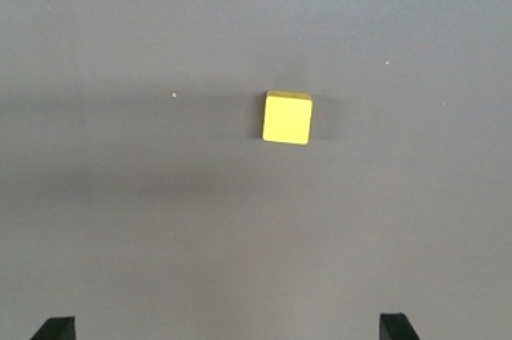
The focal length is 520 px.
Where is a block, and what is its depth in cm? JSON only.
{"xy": [287, 109], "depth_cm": 55.4}
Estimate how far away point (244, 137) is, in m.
0.61
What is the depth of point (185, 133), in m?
0.61
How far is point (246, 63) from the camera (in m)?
0.59
